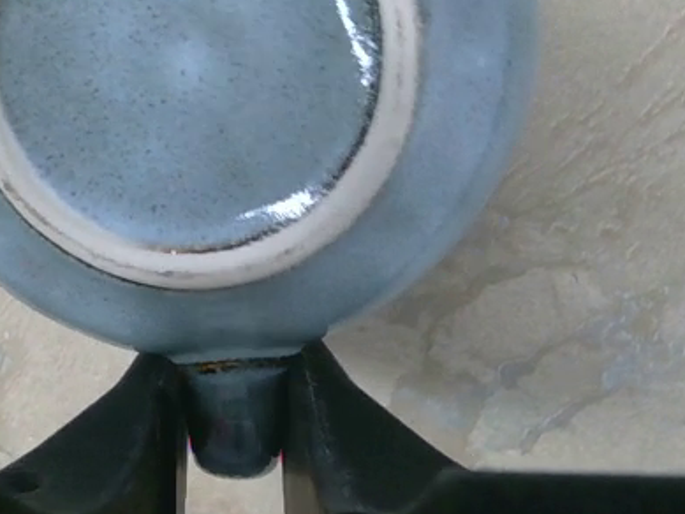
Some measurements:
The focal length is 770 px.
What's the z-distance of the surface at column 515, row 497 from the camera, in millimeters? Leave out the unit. 35
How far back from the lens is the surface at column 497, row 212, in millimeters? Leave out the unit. 186
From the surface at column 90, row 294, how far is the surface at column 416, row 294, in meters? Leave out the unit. 0.106
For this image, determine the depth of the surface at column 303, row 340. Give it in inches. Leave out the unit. 4.4
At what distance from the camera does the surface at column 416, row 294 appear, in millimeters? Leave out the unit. 192
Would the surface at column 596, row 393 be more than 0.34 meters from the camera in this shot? No
